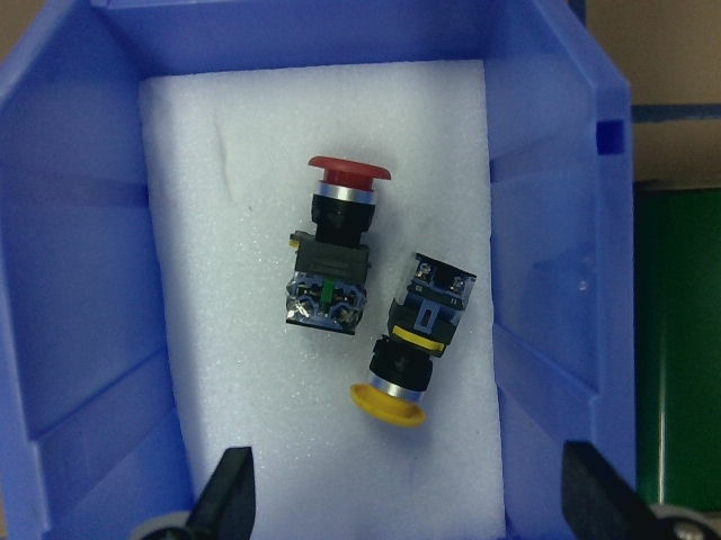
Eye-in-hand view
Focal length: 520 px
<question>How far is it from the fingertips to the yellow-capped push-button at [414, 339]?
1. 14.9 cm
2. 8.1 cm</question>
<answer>2</answer>
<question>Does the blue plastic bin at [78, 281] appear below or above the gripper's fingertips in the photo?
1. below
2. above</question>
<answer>2</answer>
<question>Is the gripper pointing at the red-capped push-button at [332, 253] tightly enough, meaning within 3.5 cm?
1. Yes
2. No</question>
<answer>2</answer>
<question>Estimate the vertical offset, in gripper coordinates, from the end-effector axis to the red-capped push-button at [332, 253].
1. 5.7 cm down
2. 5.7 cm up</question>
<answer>2</answer>
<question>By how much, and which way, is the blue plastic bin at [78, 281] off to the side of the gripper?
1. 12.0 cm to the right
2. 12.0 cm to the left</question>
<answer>2</answer>
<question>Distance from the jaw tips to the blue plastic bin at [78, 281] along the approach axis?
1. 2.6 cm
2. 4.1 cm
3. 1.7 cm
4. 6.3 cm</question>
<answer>2</answer>
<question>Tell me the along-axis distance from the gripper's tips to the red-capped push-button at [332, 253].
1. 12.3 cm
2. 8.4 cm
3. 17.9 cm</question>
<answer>2</answer>
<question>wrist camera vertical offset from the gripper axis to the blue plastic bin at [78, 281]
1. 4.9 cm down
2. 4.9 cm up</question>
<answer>2</answer>
